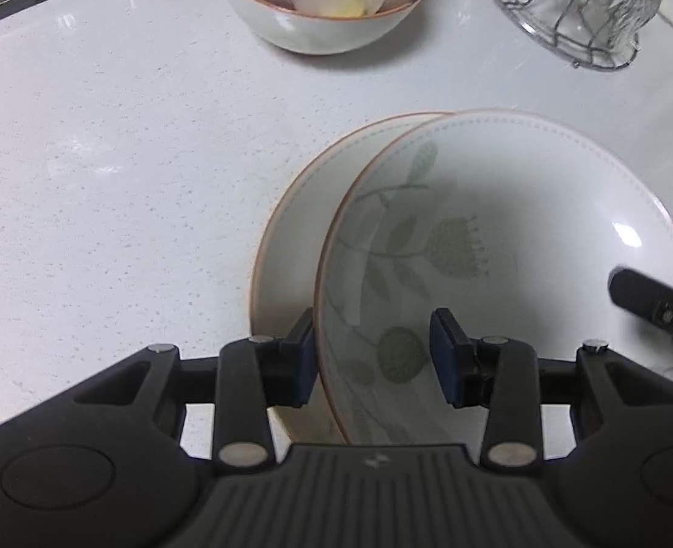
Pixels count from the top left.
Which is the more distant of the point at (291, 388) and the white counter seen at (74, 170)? The white counter seen at (74, 170).
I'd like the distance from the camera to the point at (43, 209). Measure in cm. Approximately 20.4 cm.
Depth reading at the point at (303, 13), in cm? Approximately 18.0 cm.
